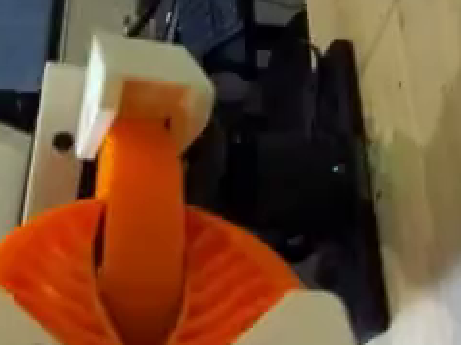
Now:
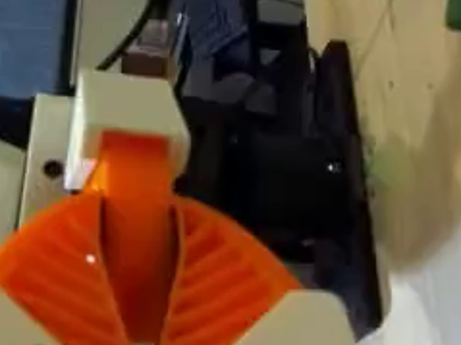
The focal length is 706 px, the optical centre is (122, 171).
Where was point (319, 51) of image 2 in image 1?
[322, 49]
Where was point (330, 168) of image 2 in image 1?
[335, 169]
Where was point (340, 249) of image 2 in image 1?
[345, 250]
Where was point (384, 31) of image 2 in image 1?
[392, 31]
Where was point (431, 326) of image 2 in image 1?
[442, 332]
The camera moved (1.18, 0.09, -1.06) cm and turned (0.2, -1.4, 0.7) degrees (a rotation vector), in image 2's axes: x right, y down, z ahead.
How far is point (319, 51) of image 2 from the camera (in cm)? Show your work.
Same point in image 1: (322, 49)
Lens distortion: small
Without the rotation = (322, 49) rotated by (-0.2, 1.4, -0.7) degrees = (339, 48)
Shift in x = 339 - 319 = 20 px
Pixels from centre = 339 - 122 = 217 px
Depth = (focal length * move right - pixels from centre * move ahead) / shift = (706 * 1.18 - 217 * (-1.06)) / 20 = (833.08 - (-230.02)) / 20 = 1063.1 / 20 = 53.2 cm
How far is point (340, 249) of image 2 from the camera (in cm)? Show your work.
Same point in image 1: (345, 250)
Lens distortion: small
Without the rotation = (345, 250) rotated by (-0.2, 1.4, -0.7) degrees = (365, 250)
Shift in x = 365 - 340 = 25 px
Pixels from centre = 365 - 122 = 243 px
Depth = (focal length * move right - pixels from centre * move ahead) / shift = (706 * 1.18 - 243 * (-1.06)) / 25 = (833.08 - (-257.58)) / 25 = 1090.66 / 25 = 43.6 cm
